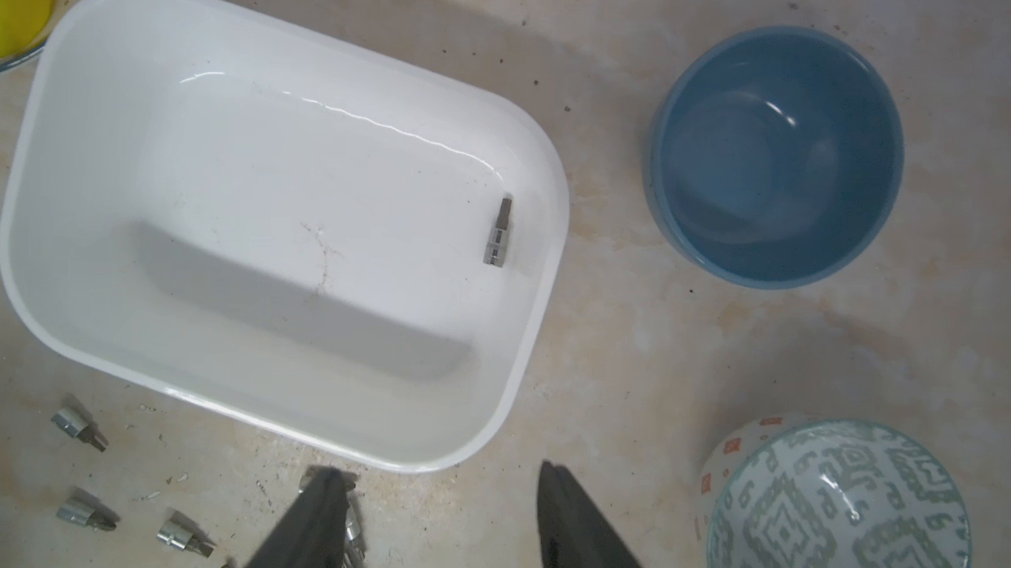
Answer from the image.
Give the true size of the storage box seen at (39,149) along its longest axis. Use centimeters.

24.2 centimetres.

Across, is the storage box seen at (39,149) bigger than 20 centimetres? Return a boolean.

False

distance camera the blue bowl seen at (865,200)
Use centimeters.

20.6 centimetres.

